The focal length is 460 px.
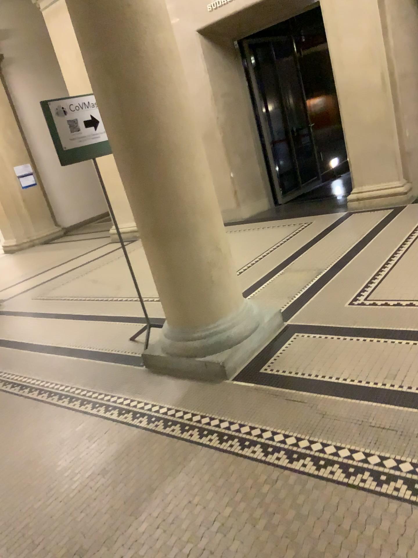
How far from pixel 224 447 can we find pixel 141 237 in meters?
1.31

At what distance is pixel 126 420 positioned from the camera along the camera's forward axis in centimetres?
260

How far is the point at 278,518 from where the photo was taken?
1.69 metres

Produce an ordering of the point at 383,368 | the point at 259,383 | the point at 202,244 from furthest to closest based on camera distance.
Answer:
the point at 202,244 > the point at 259,383 > the point at 383,368

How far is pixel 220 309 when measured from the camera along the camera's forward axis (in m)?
2.90

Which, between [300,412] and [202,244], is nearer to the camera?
[300,412]

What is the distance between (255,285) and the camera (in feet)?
13.6

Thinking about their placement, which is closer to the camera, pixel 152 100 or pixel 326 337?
pixel 152 100

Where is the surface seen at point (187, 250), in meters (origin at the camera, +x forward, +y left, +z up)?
(2.76, 0.12, 0.13)

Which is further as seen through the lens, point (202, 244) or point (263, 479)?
point (202, 244)

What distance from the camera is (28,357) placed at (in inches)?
156

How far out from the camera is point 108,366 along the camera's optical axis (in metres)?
3.38

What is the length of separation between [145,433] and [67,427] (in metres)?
0.57

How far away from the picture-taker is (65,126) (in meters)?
3.01

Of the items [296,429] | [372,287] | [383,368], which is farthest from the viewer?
[372,287]

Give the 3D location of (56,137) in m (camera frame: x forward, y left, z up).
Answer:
(2.98, 0.97, 0.87)

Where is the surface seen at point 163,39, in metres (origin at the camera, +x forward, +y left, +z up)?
(2.48, 0.24, 1.25)

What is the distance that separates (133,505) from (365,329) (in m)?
1.69

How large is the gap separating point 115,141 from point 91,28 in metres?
0.58

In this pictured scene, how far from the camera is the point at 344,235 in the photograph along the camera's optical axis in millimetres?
4938

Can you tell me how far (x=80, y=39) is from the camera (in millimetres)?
2457

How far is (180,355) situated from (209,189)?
104cm

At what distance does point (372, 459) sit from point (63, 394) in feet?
6.81
